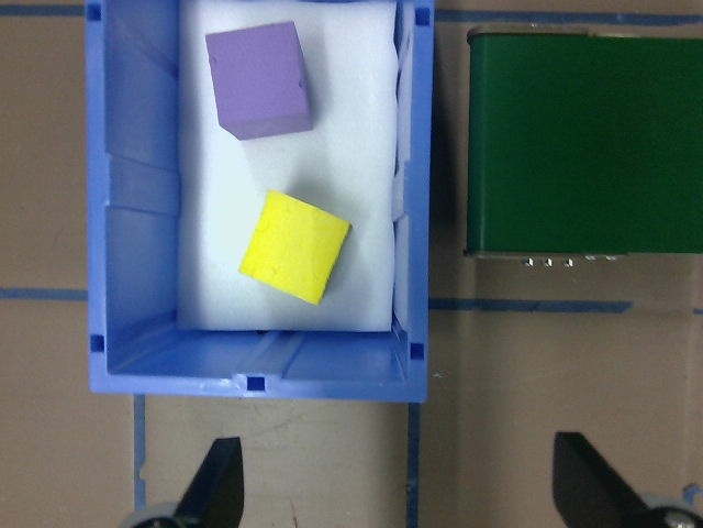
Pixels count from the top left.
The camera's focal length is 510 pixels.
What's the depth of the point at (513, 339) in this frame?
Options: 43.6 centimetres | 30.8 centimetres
43.6 centimetres
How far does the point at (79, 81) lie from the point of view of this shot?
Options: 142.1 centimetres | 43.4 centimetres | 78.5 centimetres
43.4 centimetres
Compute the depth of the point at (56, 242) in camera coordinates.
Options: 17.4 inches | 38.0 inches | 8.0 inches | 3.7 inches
17.4 inches
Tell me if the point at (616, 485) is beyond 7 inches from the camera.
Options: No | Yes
No
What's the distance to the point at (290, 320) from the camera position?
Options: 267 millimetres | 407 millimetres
407 millimetres
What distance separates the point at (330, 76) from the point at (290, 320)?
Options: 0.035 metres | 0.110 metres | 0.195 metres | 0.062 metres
0.195 metres
